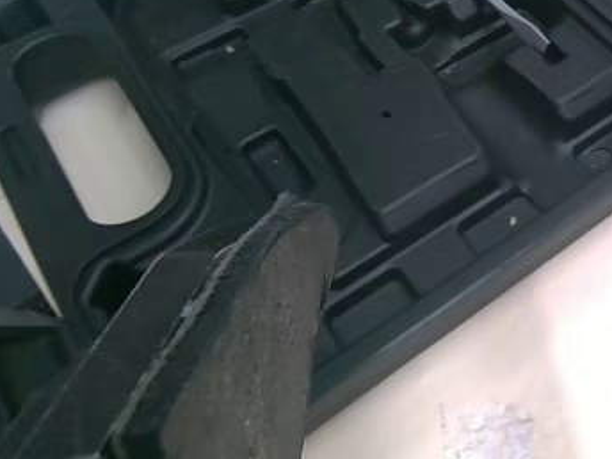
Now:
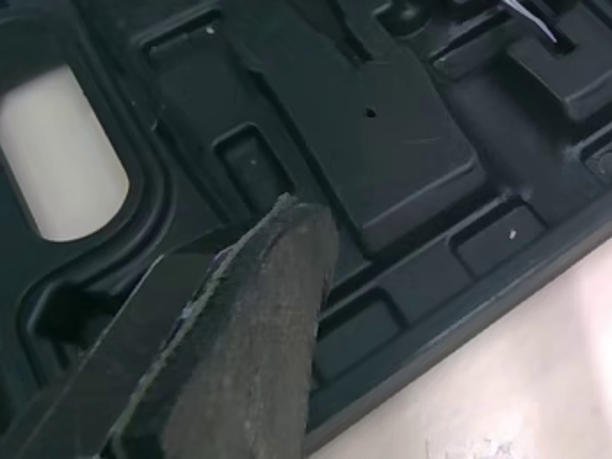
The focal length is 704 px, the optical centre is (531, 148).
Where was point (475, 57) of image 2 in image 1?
[476, 67]
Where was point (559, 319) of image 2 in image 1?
[557, 293]
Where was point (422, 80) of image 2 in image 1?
[430, 86]
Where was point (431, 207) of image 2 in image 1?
[440, 195]
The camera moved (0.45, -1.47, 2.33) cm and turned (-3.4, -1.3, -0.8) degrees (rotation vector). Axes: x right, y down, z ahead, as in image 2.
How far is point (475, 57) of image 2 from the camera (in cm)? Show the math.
In image 1: (476, 67)
Lens distortion: small
Corrected for the turn = (476, 67) rotated by (3.4, 1.3, 0.8) degrees = (493, 24)
Shift in y = 24 - 57 = -33 px
Pixels from centre = 24 - 148 = -124 px
Depth = (focal length * move down - pixels from centre * move ahead) / shift = (704 * (-1.47) - (-124) * 2.33) / (-33) = (-1034.88 - (-288.92)) / (-33) = -745.96 / (-33) = 22.6 cm
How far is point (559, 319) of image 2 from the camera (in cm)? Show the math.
In image 1: (557, 293)
Lens distortion: small
Corrected for the turn = (557, 293) rotated by (3.4, 1.3, 0.8) degrees = (571, 251)
Shift in y = 251 - 319 = -68 px
Pixels from centre = 251 - 148 = 103 px
Depth = (focal length * move down - pixels from centre * move ahead) / shift = (704 * (-1.47) - 103 * 2.33) / (-68) = (-1034.88 - 239.99) / (-68) = -1274.87 / (-68) = 18.7 cm
